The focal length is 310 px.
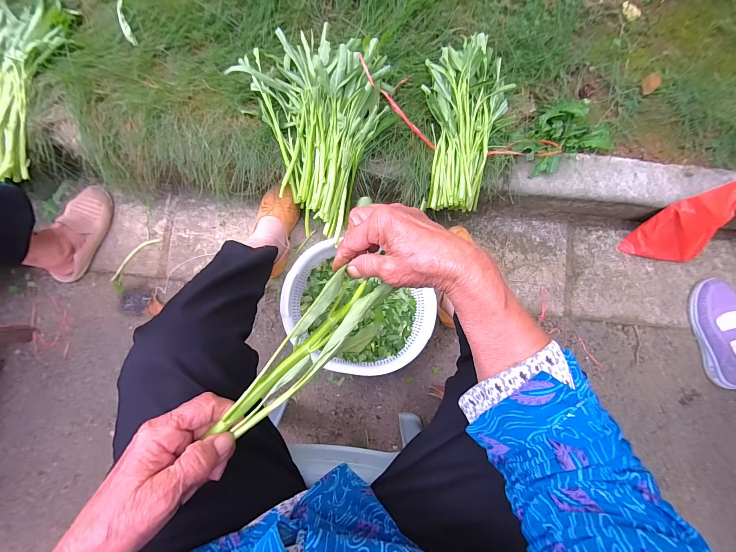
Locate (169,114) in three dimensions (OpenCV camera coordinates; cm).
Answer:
(-39.4, -32.3, 61.8)

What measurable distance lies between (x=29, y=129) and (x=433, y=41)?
88.6 centimetres

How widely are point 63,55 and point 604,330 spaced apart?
1.407 meters

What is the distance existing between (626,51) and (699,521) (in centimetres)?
119.1

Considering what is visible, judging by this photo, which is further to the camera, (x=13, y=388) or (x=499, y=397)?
(x=13, y=388)

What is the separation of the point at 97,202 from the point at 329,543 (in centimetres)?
87.1

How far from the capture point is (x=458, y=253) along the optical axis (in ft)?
0.812

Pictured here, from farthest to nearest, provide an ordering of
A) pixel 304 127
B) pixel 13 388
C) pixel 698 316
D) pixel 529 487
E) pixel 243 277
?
pixel 698 316 > pixel 13 388 > pixel 304 127 > pixel 243 277 > pixel 529 487

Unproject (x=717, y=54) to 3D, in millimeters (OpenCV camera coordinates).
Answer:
(945, -597, 833)

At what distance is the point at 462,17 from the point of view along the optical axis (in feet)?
2.383

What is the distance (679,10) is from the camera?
2.772ft

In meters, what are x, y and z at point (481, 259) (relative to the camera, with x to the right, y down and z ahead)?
(0.093, -0.014, 0.253)

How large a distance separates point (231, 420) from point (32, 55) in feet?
2.960

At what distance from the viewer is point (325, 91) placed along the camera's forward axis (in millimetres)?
586

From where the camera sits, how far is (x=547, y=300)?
797 mm

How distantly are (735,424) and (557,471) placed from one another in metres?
1.031

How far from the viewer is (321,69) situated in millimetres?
559

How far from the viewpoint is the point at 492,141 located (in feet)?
2.152

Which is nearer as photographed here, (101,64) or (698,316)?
(101,64)

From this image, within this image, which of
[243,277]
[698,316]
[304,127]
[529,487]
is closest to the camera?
[529,487]

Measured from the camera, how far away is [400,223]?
0.255 meters

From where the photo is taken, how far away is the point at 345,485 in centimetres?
34.4

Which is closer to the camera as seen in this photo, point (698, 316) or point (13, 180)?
point (13, 180)
